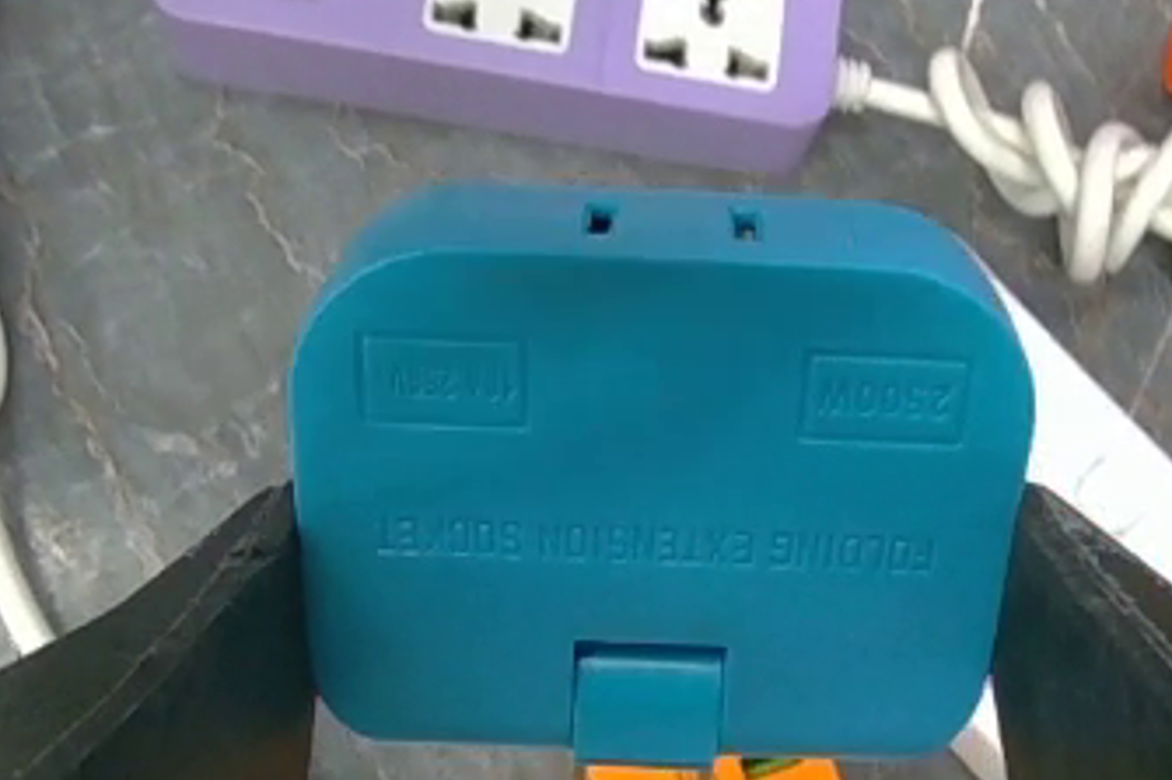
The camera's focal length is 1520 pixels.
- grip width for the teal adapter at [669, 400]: 6.2 cm
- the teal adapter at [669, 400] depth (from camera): 12.6 cm
